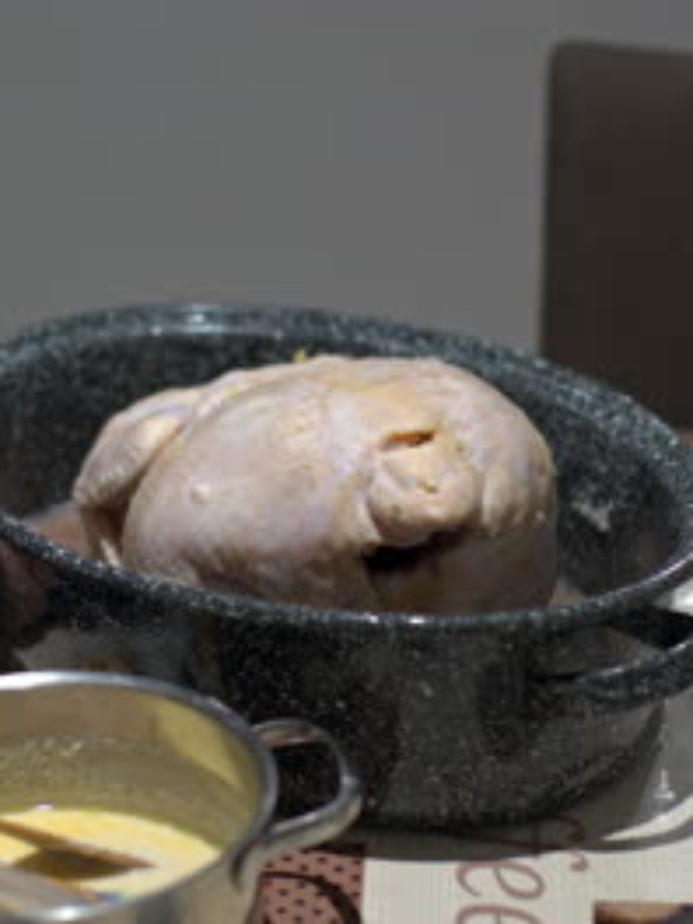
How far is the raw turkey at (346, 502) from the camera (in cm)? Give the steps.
Edge pixels: (72, 484), (555, 484)
Physical size ≈ 22.2 cm
Apparent size = 555 − 72 = 483 px
Focal length ≈ 1760 px
Distance from the camera = focal length × physical size / apparent size = 1760 × 22.2 / 483 = 80.9 cm
